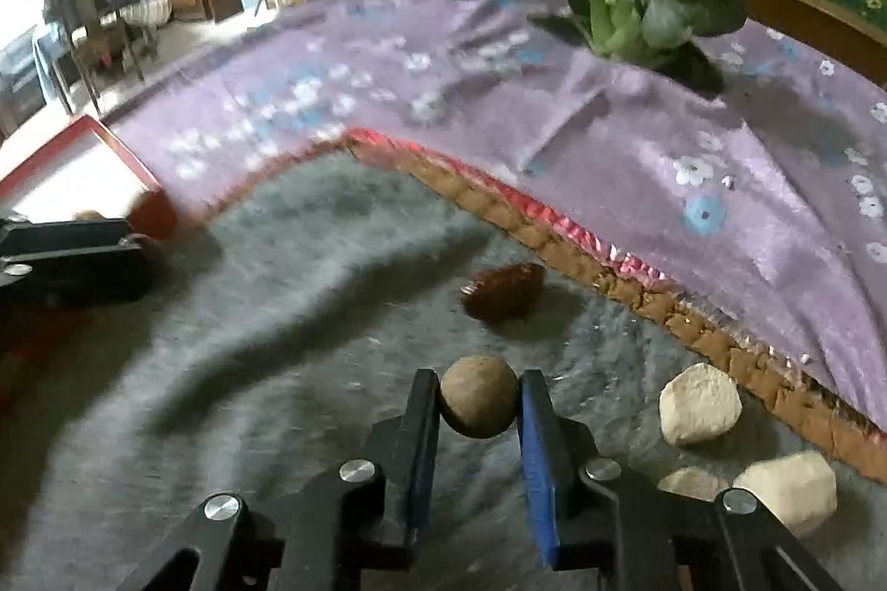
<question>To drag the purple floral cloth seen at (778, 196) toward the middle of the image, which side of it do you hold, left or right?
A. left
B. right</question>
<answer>A. left</answer>
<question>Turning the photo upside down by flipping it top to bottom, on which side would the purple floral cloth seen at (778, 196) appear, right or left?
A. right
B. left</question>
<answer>A. right</answer>
